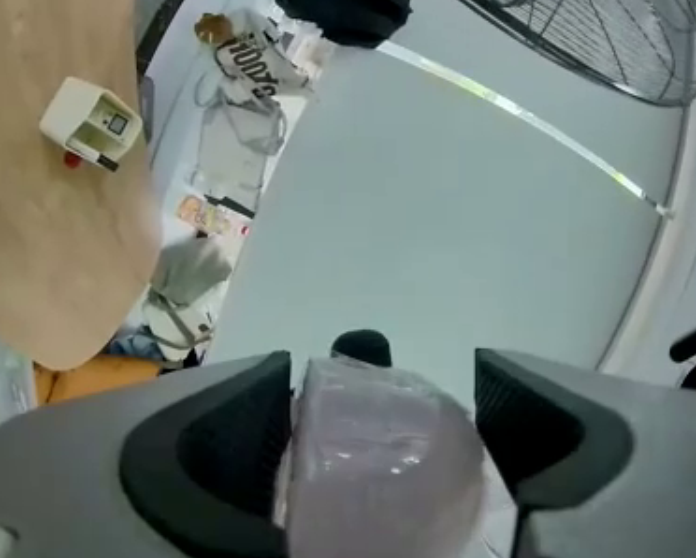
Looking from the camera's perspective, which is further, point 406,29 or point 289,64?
point 406,29

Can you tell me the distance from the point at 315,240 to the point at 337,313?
324 millimetres

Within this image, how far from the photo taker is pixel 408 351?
1.26 meters

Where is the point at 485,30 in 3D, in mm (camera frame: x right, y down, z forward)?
(576, -1064, 822)

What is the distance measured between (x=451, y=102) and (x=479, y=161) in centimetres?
28.2

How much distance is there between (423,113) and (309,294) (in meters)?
0.89

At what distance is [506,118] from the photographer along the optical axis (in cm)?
93.8

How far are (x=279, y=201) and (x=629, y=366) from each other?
1985 millimetres

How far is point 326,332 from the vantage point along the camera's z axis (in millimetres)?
1253

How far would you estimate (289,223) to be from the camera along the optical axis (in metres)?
1.13

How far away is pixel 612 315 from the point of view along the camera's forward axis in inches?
46.30

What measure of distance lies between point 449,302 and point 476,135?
0.73 meters

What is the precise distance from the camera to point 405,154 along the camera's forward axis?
3.354 ft

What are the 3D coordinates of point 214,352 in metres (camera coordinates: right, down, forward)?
(-0.621, 0.356, 1.305)

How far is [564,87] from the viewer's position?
2.806 feet

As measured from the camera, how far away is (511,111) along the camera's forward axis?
0.93 metres

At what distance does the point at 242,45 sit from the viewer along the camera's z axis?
677 millimetres

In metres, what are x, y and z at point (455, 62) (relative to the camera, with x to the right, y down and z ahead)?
(0.431, -0.891, 0.888)

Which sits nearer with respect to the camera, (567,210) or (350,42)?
(350,42)

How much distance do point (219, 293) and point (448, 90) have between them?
4.203 feet
